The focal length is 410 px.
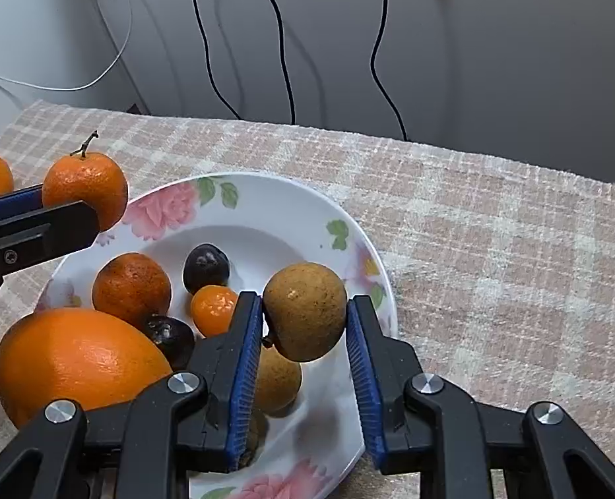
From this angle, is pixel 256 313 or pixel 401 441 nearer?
pixel 401 441

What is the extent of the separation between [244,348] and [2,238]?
93mm

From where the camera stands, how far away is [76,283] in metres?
0.191

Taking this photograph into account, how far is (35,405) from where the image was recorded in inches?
4.17

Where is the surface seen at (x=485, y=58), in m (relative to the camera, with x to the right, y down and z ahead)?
(0.172, -0.178, 0.331)

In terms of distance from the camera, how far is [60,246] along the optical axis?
0.130 metres

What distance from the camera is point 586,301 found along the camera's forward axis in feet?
0.522

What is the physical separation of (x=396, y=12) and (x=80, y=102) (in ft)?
1.509

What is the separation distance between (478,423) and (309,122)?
47.8cm

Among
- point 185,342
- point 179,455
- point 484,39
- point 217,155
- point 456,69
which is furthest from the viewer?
point 456,69

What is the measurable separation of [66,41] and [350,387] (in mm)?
583

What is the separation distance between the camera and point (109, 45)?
52.1 cm

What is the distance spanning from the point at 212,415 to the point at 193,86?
0.547 meters

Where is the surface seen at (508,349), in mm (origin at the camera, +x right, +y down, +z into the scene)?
(87, 45, 158)

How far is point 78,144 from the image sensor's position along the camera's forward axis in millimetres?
327

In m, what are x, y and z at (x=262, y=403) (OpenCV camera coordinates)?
(-0.017, 0.060, 0.149)

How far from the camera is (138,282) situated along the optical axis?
17.3cm

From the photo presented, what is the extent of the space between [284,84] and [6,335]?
0.428 metres

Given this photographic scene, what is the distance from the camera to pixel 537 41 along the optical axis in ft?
0.955

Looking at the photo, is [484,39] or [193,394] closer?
[193,394]

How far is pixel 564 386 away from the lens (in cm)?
14.1

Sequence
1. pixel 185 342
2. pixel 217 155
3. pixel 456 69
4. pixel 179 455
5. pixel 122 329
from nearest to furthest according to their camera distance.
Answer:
pixel 179 455, pixel 122 329, pixel 185 342, pixel 217 155, pixel 456 69

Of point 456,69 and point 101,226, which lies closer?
point 101,226
